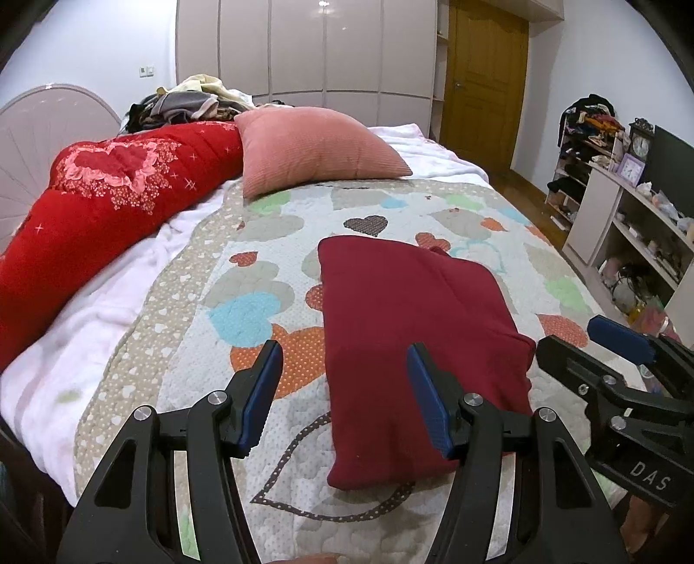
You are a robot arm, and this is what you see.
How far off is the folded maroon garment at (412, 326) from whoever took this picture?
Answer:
8.3 inches
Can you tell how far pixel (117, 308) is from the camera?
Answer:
11.3 inches
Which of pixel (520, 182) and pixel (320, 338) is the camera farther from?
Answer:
pixel (520, 182)
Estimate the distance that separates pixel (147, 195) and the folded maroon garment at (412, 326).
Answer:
20.7 inches
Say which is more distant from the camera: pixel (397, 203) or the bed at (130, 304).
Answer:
pixel (397, 203)
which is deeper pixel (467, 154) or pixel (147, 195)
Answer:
pixel (467, 154)
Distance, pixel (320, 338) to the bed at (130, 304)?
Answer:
11.5 inches
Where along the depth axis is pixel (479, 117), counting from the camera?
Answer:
87.0 inches
